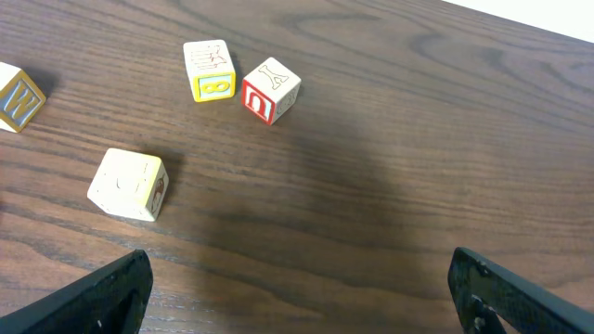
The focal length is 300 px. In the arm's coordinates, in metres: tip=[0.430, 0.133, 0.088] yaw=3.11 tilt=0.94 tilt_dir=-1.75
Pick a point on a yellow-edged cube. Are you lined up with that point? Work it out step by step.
Yellow-edged cube: pixel (21, 96)
Where the gripper would land if lowered straight down: (262, 300)
Error right in the picture ~ -0.154 m
Error up in the picture ~ 0.106 m
Picture right, in the arm's axes = (cos(yaw), sin(yaw)) = (cos(3.11), sin(3.11)) = (-1.000, 0.032)
Picture up, in the arm's axes = (-sin(yaw), cos(yaw)) = (-0.032, -1.000)
Move = error right * picture right + error up * picture up = -0.154 * (-1.000, 0.032) + 0.106 * (-0.032, -1.000) = (0.151, -0.111) m
Target = tip + move = (0.430, 0.133) + (0.151, -0.111) = (0.581, 0.022) m
Length of the move = sqrt(0.151**2 + (-0.111)**2) = 0.187 m
Lined up (within 0.02 m)? 0.187 >= 0.02, so no
